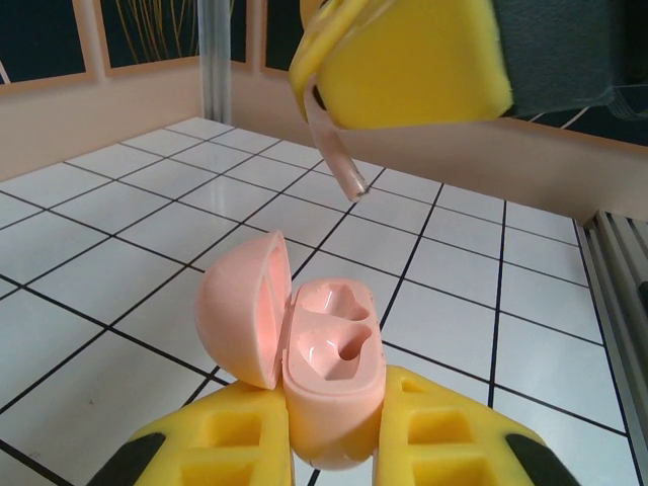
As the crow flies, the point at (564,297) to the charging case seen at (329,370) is 440 mm.
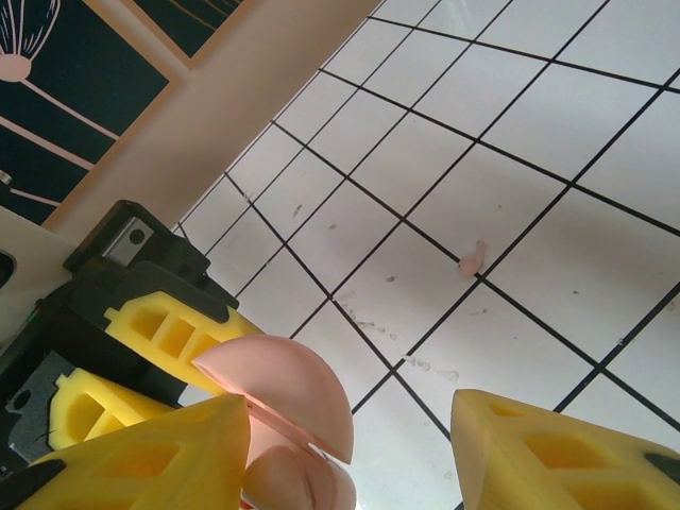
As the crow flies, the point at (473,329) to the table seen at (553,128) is 187 mm.
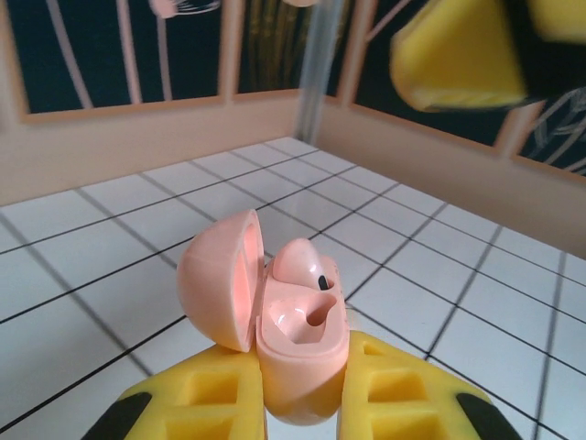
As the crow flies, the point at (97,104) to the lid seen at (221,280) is 525 mm.
